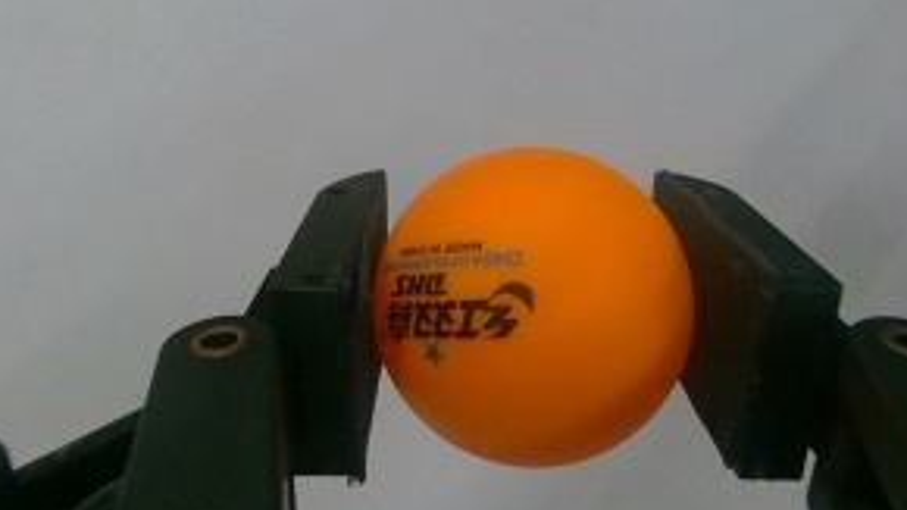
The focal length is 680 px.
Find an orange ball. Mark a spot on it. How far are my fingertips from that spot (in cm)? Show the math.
Where the fingertips would meet: pixel (511, 231), depth ≈ 11.2 cm
Orange ball: pixel (536, 295), depth ≈ 7.9 cm
Forward = object depth - fingertip depth = 7.9 - 11.2 = -3.3 cm
Right of the fingertips ≈ 0.0 cm
Down from the fingertips ≈ 0.7 cm
Total distance = sqrt(forward^2 + right^2 + down^2) = sqrt((-3.3)^2 + 0.0^2 + 0.7^2) = 3.4 cm
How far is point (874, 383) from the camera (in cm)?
6.5
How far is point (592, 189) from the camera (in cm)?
8.6
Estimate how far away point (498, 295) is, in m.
0.079
